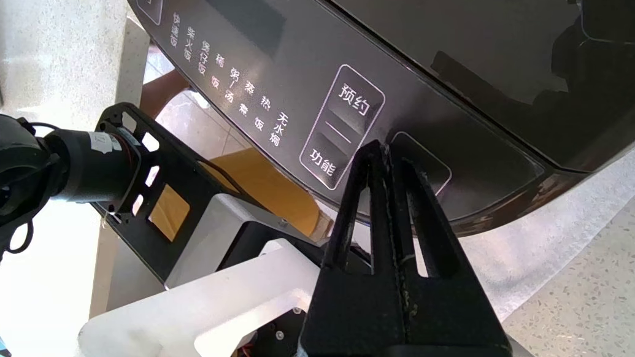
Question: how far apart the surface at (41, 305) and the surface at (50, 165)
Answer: about 81.2 centimetres

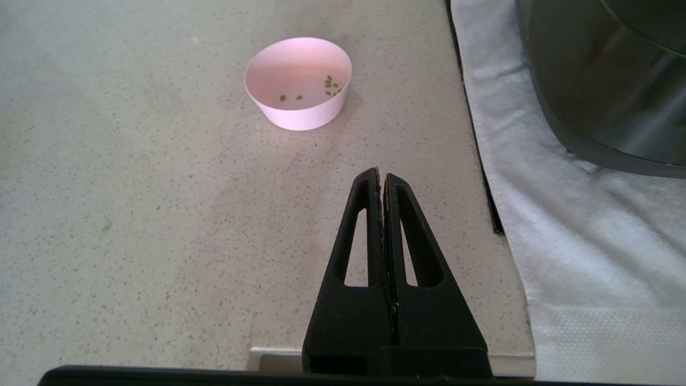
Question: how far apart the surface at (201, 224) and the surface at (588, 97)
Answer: about 34.0 centimetres

